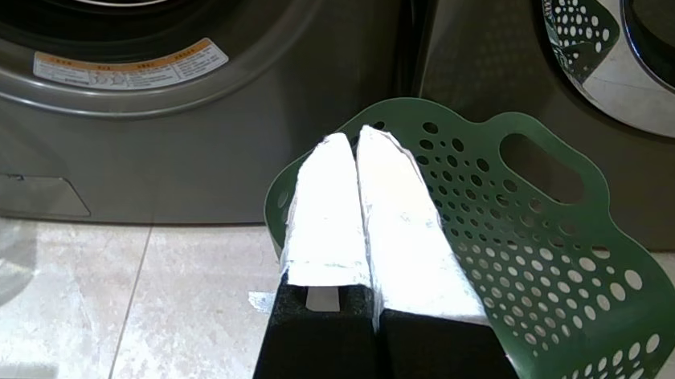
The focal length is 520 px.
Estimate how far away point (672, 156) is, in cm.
63.8
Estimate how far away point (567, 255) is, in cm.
58.6
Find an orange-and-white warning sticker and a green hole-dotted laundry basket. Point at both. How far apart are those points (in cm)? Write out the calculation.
Orange-and-white warning sticker: at (171, 69), depth ~ 62.7 cm
Green hole-dotted laundry basket: at (575, 290), depth ~ 59.6 cm
Difference in the image plane ~ 53.7 cm
Depth difference = 62.7 - 59.6 = 3.1 cm
Straight-line distance = sqrt(difference in the image plane**2 + depth difference**2) = sqrt(53.7**2 + 3.1**2) = 53.8 cm
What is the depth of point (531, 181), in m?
0.58
